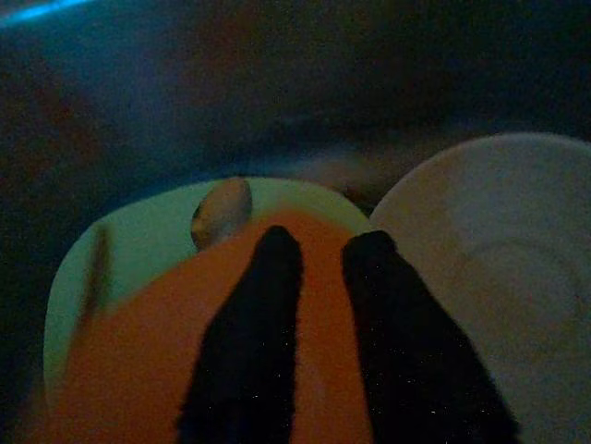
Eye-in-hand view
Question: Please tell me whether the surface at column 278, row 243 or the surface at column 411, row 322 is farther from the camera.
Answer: surface at column 278, row 243

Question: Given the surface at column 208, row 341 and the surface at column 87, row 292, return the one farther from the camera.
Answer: surface at column 87, row 292

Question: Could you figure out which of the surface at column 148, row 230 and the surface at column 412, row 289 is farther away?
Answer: surface at column 148, row 230

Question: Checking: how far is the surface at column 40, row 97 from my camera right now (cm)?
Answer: 21.3

